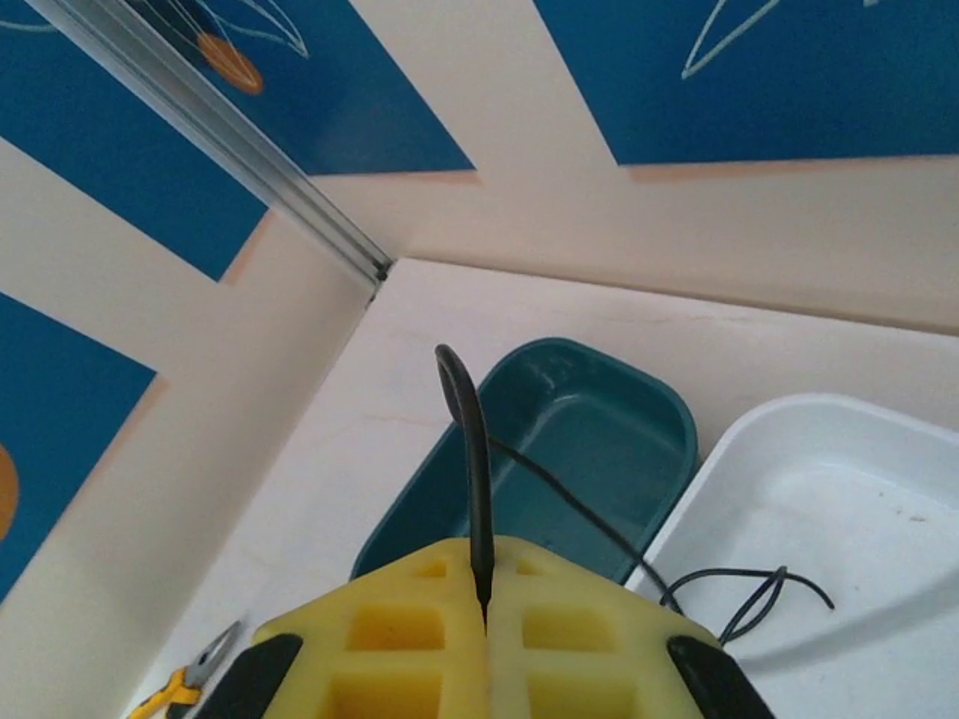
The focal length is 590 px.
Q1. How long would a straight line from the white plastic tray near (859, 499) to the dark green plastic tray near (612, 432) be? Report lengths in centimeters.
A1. 15.4cm

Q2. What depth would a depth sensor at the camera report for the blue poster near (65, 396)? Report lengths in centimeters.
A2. 53.0cm

